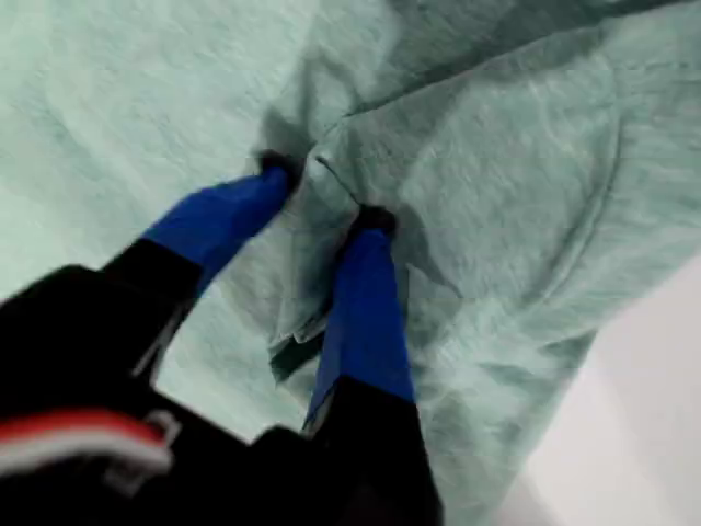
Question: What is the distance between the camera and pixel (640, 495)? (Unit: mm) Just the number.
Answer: 168

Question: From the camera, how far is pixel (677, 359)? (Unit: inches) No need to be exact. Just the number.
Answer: 6

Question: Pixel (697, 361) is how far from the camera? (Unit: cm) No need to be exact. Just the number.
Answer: 15

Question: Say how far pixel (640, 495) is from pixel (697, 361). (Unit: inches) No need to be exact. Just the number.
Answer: 2

